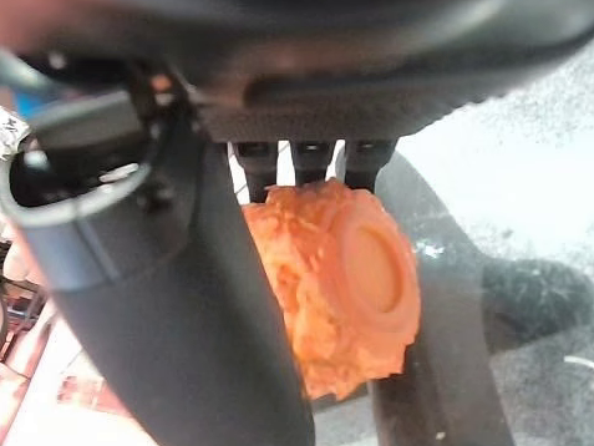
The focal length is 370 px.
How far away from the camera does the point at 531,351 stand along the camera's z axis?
126mm

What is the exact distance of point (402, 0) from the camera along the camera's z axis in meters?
0.041

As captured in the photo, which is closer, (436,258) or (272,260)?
(272,260)

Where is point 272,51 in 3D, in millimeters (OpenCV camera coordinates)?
(-3, -20, 44)

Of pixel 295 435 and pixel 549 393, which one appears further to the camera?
pixel 549 393

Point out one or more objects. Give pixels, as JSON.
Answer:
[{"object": "pineapple", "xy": [345, 288]}]

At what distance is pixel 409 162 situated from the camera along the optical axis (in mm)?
223

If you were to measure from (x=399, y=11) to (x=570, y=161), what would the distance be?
13.4 cm

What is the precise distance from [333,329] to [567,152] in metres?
0.113

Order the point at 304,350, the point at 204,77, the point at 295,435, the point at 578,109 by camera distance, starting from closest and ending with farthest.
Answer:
1. the point at 204,77
2. the point at 295,435
3. the point at 304,350
4. the point at 578,109

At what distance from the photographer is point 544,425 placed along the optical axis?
4.49 inches

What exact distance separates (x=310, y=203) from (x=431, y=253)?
79 mm

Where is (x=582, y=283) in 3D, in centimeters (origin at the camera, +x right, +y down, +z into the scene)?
(9.0, 1.9, 12.3)

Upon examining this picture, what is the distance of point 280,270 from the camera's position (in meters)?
0.113

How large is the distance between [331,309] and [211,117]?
7.0 cm

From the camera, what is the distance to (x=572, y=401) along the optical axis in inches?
4.38

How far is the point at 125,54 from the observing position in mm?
44

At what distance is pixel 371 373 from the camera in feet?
0.361
